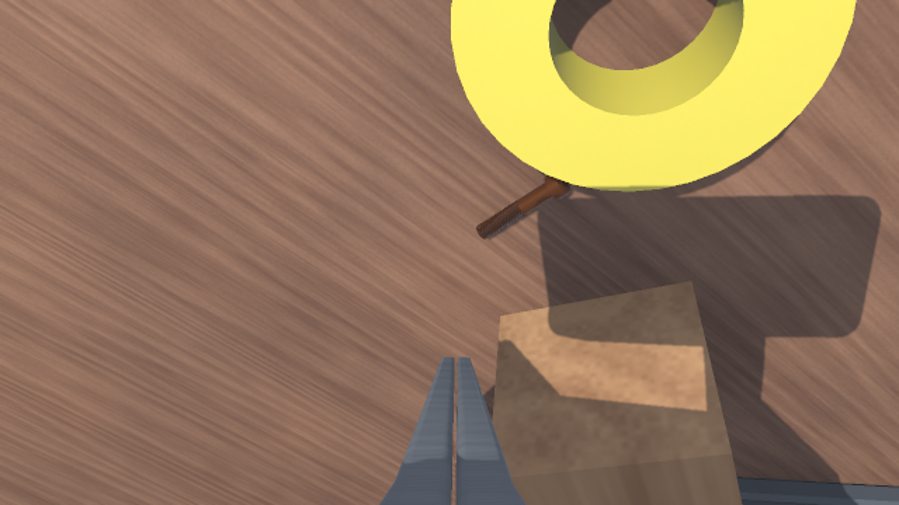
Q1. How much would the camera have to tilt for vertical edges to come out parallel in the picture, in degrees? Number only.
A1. 50

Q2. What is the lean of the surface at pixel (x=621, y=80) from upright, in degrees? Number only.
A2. 0

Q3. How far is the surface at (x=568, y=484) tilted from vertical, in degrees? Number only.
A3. 90

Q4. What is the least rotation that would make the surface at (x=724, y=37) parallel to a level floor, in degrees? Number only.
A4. 90

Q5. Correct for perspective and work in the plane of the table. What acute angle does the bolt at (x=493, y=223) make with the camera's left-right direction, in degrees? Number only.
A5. 42

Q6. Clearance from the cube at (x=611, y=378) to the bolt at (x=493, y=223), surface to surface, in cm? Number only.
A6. 3

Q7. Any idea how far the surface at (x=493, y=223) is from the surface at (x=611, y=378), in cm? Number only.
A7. 5

